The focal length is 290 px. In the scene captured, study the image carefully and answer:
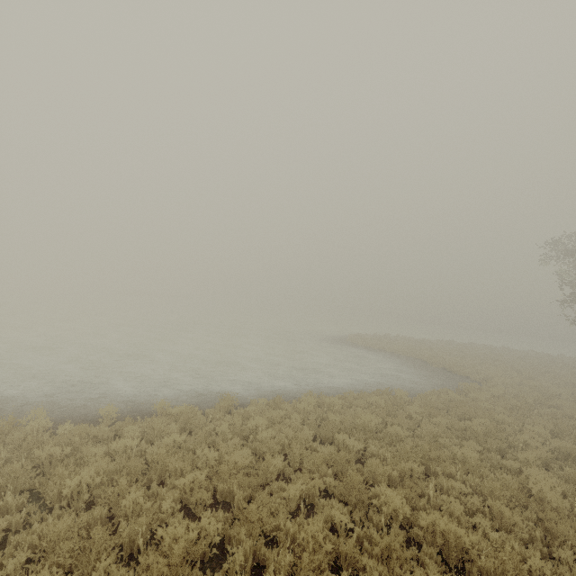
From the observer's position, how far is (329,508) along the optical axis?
5652 millimetres

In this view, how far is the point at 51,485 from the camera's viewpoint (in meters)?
5.45

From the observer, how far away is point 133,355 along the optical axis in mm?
16938

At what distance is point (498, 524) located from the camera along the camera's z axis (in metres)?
5.83

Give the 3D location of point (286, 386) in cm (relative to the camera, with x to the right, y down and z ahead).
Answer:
(-7, 480, 1404)

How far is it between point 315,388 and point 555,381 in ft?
60.2

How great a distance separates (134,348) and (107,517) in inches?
583

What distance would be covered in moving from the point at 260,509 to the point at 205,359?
44.6 ft

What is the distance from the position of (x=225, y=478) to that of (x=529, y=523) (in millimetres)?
6499

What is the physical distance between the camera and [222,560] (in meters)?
4.78

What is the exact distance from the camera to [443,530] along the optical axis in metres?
5.37

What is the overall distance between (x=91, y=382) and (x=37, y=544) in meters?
8.89

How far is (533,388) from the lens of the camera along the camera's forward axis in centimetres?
1636

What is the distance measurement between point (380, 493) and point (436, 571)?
177 centimetres

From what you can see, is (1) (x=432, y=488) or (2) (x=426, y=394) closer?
(1) (x=432, y=488)

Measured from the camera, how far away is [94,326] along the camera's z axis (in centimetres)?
2486

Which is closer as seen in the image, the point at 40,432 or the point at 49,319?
the point at 40,432

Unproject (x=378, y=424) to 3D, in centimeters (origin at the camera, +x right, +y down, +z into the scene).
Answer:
(323, 486, 1027)

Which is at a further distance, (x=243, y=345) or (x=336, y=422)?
(x=243, y=345)

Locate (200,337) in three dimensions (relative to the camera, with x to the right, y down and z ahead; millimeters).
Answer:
(-7465, 4249, 24500)

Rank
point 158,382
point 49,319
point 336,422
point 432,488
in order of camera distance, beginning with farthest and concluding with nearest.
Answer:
point 49,319, point 158,382, point 336,422, point 432,488

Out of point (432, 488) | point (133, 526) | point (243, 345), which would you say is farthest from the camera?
point (243, 345)
